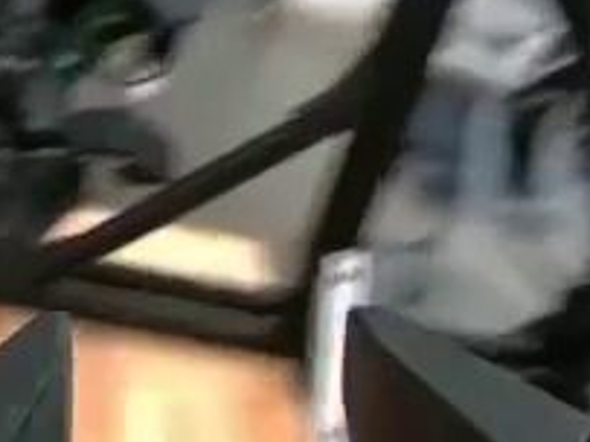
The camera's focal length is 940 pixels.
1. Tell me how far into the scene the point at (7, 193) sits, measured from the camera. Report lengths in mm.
I'd say 512 millimeters.
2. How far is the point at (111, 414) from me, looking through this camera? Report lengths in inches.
25.5 inches.
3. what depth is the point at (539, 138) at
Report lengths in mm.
2549 millimeters or so.
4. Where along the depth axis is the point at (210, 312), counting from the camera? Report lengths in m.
0.785 meters.
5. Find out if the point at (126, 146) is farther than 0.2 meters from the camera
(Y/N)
Y
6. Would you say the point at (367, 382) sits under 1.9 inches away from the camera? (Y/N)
N
